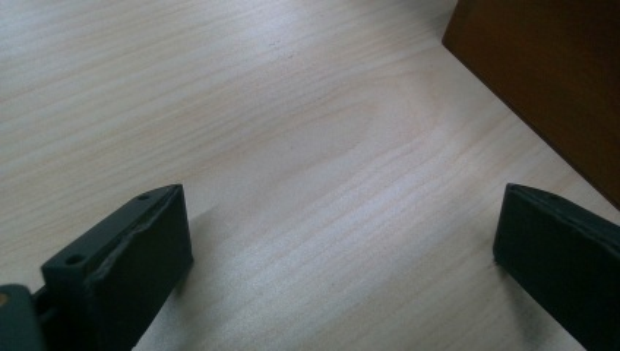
> I need to know: is the spot at (209, 247) nearer the camera than the spot at (541, 299) is? Write 1 for yes and 0 for no.
0
> Find the distance between the spot at (19, 164) and the camera. Measure in cm. Use a full sentence.
The camera is separated from the spot at (19, 164) by 11.0 centimeters.
> Tell me the distance from the viewpoint to the spot at (144, 123). Measure in cm. Use a full sentence.
The camera is separated from the spot at (144, 123) by 11.8 centimeters.
> Which of the two, the spot at (285, 303) or the spot at (360, 54), is further from the camera? Use a full sentence.
Out of the spot at (285, 303) and the spot at (360, 54), the one further from the camera is the spot at (360, 54).
> What depth does the camera see the spot at (274, 284) at in cm? Use a full sentence.
The spot at (274, 284) appears at a camera distance of 9.2 centimeters.
> What is the distance between the spot at (285, 303) and the spot at (144, 123), measured point to point in cm? Use a full sentence.
As the crow flies, the spot at (285, 303) to the spot at (144, 123) is 8.3 centimeters.
> how far the spot at (541, 299) from the spot at (274, 284)
Measure in cm. Use a full sentence.
The actual distance between the spot at (541, 299) and the spot at (274, 284) is close to 6.7 centimeters.
